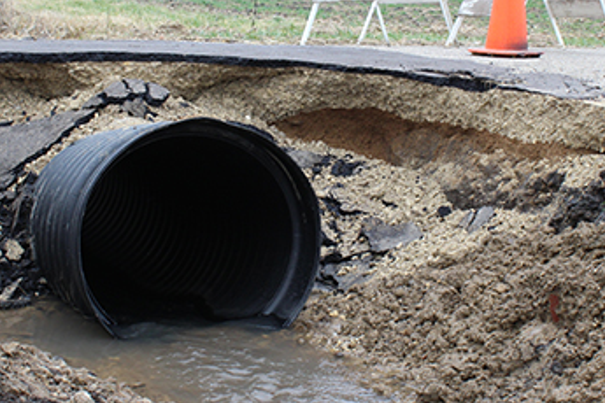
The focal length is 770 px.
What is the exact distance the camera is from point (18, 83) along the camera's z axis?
207 inches

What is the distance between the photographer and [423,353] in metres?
3.68

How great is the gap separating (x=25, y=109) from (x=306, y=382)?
9.32 feet

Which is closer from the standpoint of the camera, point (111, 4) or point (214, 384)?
point (214, 384)

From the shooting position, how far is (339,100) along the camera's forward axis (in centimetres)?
554

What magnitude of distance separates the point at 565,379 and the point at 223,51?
12.7 ft

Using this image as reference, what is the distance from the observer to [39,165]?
4.72 m

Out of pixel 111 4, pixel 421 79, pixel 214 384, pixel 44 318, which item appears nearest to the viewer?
pixel 214 384

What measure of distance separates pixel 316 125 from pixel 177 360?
2.38 meters

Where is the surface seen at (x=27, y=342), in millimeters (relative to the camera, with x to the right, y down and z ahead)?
(-1369, 700, 3925)

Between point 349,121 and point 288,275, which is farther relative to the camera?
point 349,121

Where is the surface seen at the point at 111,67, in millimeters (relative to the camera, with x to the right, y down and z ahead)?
(-1321, -930, 5357)

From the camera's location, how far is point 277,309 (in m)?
4.28

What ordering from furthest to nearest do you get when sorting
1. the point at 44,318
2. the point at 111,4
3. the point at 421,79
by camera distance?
the point at 111,4 → the point at 421,79 → the point at 44,318

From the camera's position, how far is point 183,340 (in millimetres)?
4029

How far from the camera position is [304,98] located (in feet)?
18.3

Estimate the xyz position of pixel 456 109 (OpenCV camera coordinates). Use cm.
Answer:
(102, -61, 505)

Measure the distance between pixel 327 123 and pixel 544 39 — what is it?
18.6 ft

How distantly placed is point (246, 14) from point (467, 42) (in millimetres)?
7146

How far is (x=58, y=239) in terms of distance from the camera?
3.82 metres

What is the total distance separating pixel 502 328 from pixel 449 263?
77cm

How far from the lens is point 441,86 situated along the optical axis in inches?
202

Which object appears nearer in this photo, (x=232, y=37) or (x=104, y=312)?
(x=104, y=312)
